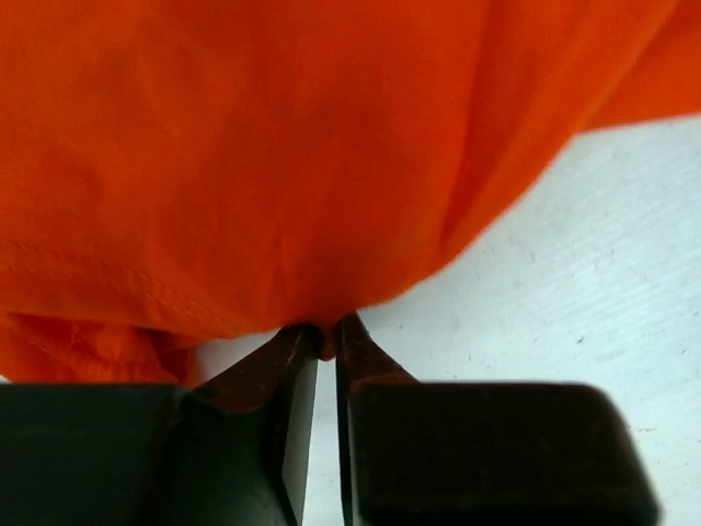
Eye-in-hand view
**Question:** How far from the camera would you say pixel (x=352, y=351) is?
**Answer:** 3.9 inches

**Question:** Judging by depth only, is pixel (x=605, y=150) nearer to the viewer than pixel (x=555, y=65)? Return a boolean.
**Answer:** False

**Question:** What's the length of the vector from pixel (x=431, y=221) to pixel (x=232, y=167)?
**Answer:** 2.1 inches

